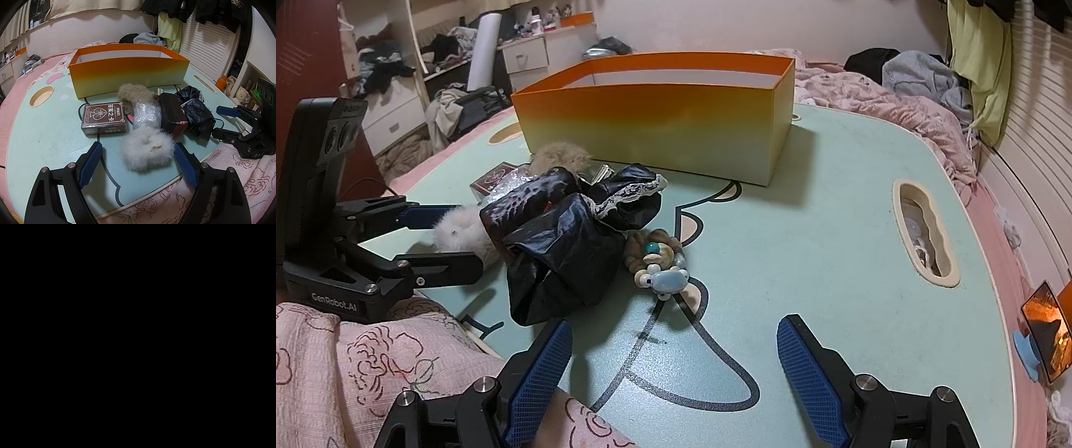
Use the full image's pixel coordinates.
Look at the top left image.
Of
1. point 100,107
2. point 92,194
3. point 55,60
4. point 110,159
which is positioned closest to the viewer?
point 92,194

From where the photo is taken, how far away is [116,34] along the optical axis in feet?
3.557

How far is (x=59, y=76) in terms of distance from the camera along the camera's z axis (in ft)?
0.756

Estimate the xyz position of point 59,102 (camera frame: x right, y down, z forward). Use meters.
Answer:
(-0.151, -0.025, 0.162)

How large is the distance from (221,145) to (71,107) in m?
0.248

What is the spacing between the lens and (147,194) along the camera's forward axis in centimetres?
8.9

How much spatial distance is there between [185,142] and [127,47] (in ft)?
0.866

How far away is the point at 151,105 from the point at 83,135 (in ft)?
0.320

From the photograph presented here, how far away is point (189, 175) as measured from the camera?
0.068m

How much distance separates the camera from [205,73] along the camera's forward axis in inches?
28.25

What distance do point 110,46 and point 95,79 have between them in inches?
5.35

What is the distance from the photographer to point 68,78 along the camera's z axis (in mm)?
221

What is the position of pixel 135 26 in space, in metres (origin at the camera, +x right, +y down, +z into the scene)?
(-0.034, -1.225, 1.060)

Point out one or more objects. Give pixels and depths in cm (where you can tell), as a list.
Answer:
- orange box [127,72]: 16.9 cm
- round cut-out [42,96]
- brown card box [104,118]: 12.5 cm
- white fur scrunchie [148,151]: 9.6 cm
- black scrunchie [195,110]: 12.9 cm
- dark case [171,114]: 11.6 cm

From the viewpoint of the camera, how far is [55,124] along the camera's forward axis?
130 mm

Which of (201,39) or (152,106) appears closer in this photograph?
(152,106)

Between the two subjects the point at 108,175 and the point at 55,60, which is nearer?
the point at 108,175

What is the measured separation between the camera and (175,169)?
0.110 m
